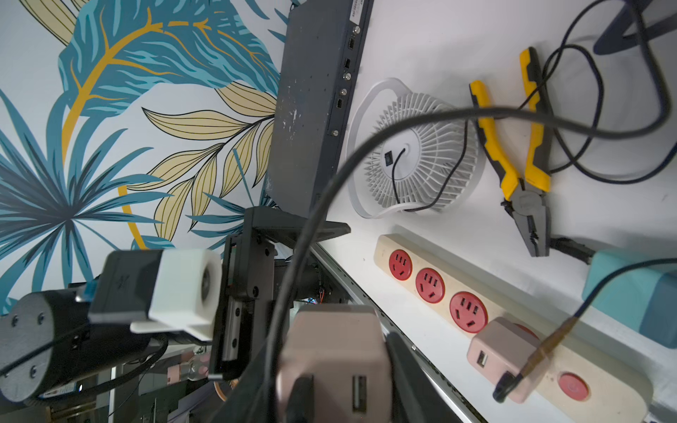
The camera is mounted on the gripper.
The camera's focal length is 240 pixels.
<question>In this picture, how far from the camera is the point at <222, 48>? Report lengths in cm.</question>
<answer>55.6</answer>
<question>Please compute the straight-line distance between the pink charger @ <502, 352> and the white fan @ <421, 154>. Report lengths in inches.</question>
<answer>6.7</answer>
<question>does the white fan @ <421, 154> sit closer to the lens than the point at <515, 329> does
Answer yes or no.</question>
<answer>no</answer>
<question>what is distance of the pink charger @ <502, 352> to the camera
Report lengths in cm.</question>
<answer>17.4</answer>
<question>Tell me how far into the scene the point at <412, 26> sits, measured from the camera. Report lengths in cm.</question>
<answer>33.8</answer>
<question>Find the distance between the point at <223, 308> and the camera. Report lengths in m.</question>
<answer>0.175</answer>
